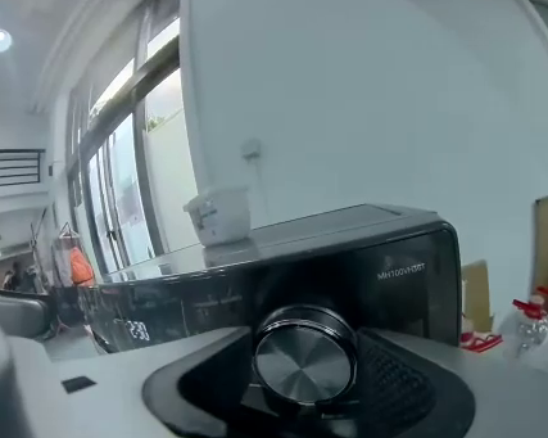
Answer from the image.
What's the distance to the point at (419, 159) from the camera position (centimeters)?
around 67.1cm
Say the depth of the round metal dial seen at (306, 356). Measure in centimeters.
around 8.9cm
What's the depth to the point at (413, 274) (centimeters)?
around 9.2cm
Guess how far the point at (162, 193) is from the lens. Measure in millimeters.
around 1748mm
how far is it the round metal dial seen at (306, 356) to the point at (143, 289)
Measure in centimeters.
around 16.1cm
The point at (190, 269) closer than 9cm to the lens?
no
